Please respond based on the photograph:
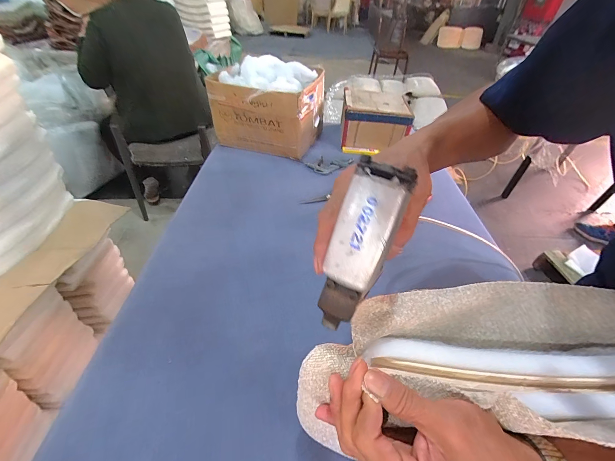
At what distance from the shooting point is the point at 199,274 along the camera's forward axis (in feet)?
1.835

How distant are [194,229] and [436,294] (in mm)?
568

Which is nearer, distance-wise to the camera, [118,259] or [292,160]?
[292,160]

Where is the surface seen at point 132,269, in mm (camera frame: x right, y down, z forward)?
(-938, 209, 1447)

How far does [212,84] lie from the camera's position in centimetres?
76.9

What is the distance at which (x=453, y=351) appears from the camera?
0.235 meters

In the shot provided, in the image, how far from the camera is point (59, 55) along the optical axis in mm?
1793

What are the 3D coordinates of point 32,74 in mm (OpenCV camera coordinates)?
(-1832, -1041, 1799)

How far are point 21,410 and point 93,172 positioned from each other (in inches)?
59.80

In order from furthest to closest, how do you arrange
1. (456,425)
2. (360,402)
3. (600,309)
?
(600,309), (360,402), (456,425)

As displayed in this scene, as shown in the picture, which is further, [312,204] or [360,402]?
[312,204]

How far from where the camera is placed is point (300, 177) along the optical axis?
781 millimetres

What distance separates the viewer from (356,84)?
7.104ft

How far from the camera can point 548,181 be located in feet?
6.968

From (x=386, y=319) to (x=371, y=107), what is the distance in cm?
81.2

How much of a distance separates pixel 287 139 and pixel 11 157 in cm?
67.4

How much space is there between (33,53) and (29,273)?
2054mm

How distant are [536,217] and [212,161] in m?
2.271

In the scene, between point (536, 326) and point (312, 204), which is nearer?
point (536, 326)

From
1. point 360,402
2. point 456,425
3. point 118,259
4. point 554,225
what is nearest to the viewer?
point 456,425

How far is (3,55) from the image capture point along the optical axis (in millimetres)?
598

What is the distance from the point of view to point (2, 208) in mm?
620

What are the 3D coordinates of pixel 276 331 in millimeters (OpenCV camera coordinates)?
(-55, 178, 478)
